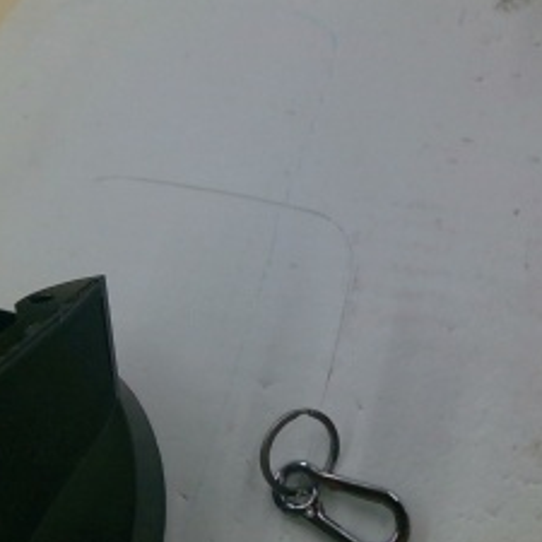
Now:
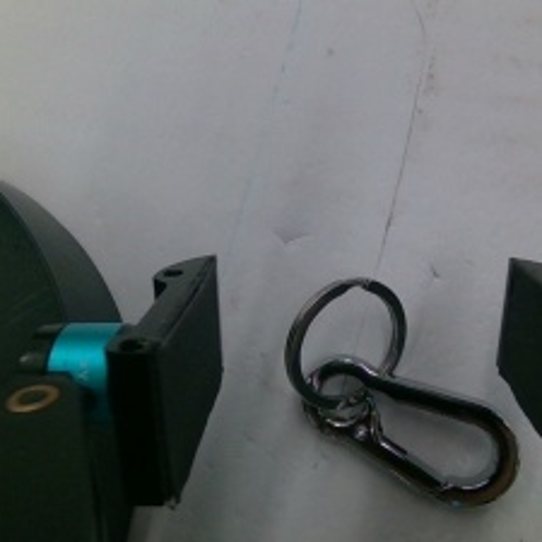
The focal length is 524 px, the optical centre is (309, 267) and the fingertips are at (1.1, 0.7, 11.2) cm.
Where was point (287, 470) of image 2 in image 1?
out of view
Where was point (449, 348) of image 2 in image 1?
[368, 455]
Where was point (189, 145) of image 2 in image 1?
[204, 325]
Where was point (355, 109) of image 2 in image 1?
[308, 301]
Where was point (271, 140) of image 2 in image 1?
[255, 321]
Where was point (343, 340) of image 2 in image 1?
[300, 450]
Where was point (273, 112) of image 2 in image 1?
[257, 303]
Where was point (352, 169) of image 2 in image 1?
[306, 339]
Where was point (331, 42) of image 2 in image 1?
[294, 259]
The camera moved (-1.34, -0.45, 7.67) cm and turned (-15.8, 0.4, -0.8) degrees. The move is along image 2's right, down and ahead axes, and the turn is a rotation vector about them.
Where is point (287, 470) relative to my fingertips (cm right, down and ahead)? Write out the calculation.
In image 1: out of view, so can't triangulate
Depth: about 11.8 cm
Right of the camera = (x - centre x) * depth / focal length = (287 - 309) * 11.8 / 524 = -0.5 cm
Down from the camera = (y - centre y) * depth / focal length = (470 - 267) * 11.8 / 524 = 4.6 cm
Offset = (right, down, depth) - fingertips = (-0.5, 4.6, 11.8) - (1.1, 0.7, 11.2) = (-1.6, 3.9, 0.6) cm
Is that point where the fingertips would close? no
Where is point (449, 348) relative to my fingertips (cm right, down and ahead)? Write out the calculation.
In image 1: (368, 455)
Lens distortion: small
With the camera's turn undone = (368, 455) rotated by (15.8, -0.4, 0.8) degrees = (360, 304)
Disparity in x = 360 - 449 = -89 px
Pixels from centre = 360 - 309 = 51 px
Depth = (focal length * move right - pixels from centre * move ahead) / disparity = (524 * (-1.34) - 51 * 7.67) / (-89) = (-702.16 - 391.17) / (-89) = -1093.33 / (-89) = 12.3 cm
Right of the camera = (x - centre x) * depth / focal length = (449 - 309) * 12.3 / 524 = 3.3 cm
Down from the camera = (y - centre y) * depth / focal length = (348 - 267) * 12.3 / 524 = 1.9 cm
Offset = (right, down, depth) - fingertips = (3.3, 1.9, 12.3) - (1.1, 0.7, 11.2) = (2.2, 1.2, 1.1) cm
Is that point where the fingertips would close? maybe
